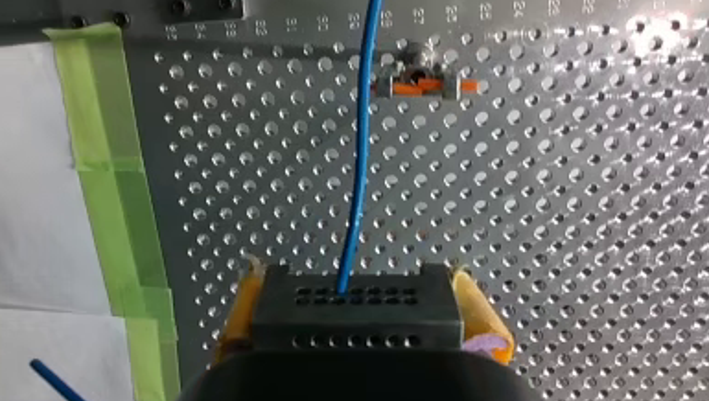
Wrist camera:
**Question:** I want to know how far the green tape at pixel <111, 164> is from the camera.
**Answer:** From the viewpoint of this photo, the green tape at pixel <111, 164> is 395 mm away.

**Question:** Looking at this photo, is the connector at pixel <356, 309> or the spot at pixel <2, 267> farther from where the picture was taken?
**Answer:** Of the connector at pixel <356, 309> and the spot at pixel <2, 267>, the one with the larger depth is the spot at pixel <2, 267>.

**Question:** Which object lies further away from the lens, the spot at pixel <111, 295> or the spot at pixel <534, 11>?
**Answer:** As for the spot at pixel <111, 295> and the spot at pixel <534, 11>, the farther away is the spot at pixel <111, 295>.

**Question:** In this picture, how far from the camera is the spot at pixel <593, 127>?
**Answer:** The spot at pixel <593, 127> has a depth from the camera of 358 mm.

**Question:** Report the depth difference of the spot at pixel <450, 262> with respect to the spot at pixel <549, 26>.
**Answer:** The depth gap between the spot at pixel <549, 26> and the farther spot at pixel <450, 262> is 55 mm.

